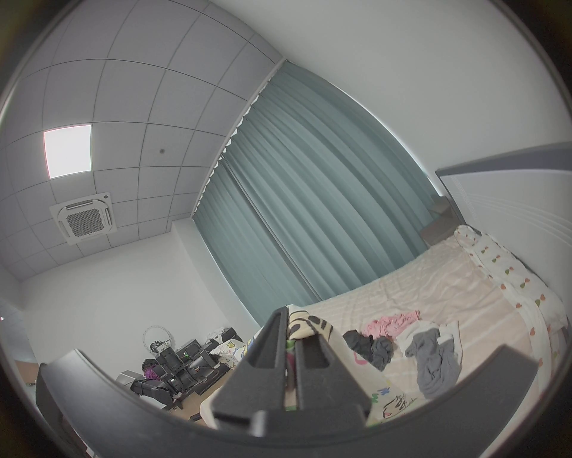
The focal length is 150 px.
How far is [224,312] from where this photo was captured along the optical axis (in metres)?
2.507

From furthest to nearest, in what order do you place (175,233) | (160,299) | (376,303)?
1. (175,233)
2. (160,299)
3. (376,303)

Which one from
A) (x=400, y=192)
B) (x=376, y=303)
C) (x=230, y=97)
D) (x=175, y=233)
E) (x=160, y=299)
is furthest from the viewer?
(x=175, y=233)

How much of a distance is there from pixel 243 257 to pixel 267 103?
2.281 meters

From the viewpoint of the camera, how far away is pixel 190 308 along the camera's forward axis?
241.4cm

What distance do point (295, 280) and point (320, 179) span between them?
4.230ft

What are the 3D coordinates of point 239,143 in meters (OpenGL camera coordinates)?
(-0.663, 1.220, -1.998)

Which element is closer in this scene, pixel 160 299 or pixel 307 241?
pixel 307 241

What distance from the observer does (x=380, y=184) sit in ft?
4.099

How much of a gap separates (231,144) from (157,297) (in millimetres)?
2945

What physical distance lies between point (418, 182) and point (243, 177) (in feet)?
6.753

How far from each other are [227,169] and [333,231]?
1829 mm

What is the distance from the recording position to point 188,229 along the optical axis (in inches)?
117.64

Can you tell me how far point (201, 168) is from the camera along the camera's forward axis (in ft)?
7.386

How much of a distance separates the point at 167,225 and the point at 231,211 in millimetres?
1712

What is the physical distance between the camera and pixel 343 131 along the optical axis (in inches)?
51.21

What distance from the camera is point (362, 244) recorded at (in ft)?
4.744

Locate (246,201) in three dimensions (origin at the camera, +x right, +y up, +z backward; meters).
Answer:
(-0.554, 0.380, -2.144)

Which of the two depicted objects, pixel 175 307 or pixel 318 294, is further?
pixel 175 307

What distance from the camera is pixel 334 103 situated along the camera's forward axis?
4.115 feet

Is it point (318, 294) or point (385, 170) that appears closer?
point (385, 170)

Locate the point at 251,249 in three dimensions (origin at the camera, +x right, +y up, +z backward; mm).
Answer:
(-517, -324, -2295)

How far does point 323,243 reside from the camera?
5.460 feet
